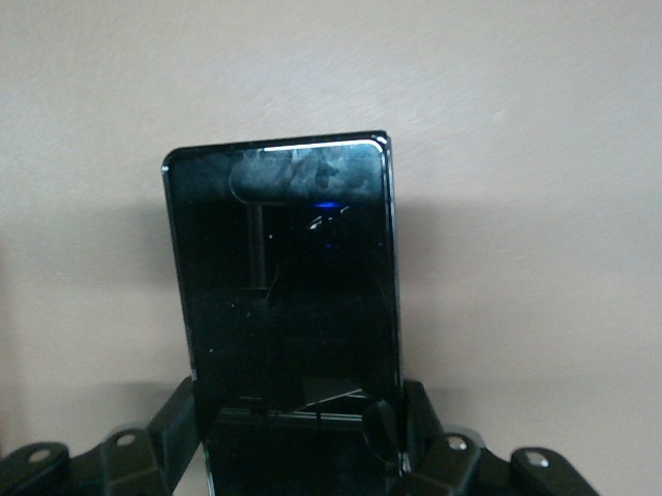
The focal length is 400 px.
What depth does the camera see the spot at pixel (327, 472) at (meters)? Number only. Answer: 0.128
For this image, determine the depth of the spot at pixel (639, 23). In meters, please. Number only. Answer: 0.130
Could you work out the distance between the spot at pixel (327, 472) and the spot at pixel (639, 23) (meters)? Number only. Answer: 0.178
Which sits further from the lens, the spot at pixel (35, 340) or the spot at pixel (228, 174)? Answer: spot at pixel (35, 340)
How far apart are the spot at pixel (35, 340) and the spot at pixel (259, 291) in real space, point to point (meters)? Number only. Answer: 0.096
